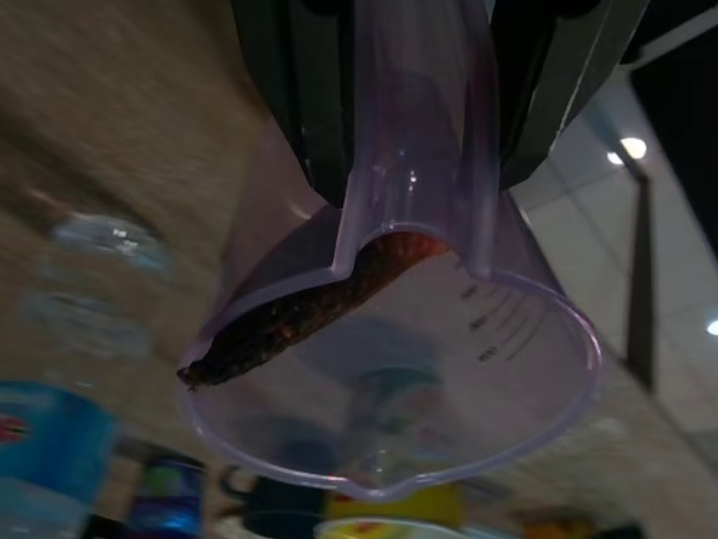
range to the point at (287, 456) - 15.6 cm.
sensor-to-point at (76, 122) distance - 22.9 cm.
sensor-to-point at (88, 10) distance - 19.2 cm.
nearest pick (the point at (503, 334), the point at (596, 62)) - The point at (596, 62).
distance from the point at (256, 291) to the point at (76, 122) - 17.4 cm.
the point at (476, 354) distance from viewpoint - 15.0 cm.
